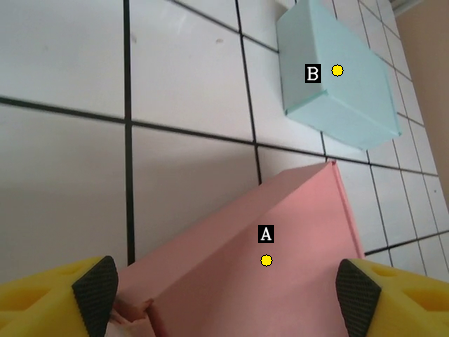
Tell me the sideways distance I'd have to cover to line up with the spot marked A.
0.020 m to the right
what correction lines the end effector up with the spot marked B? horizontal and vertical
0.098 m to the right, then 0.043 m up
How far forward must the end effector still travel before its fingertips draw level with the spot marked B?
0.188 m
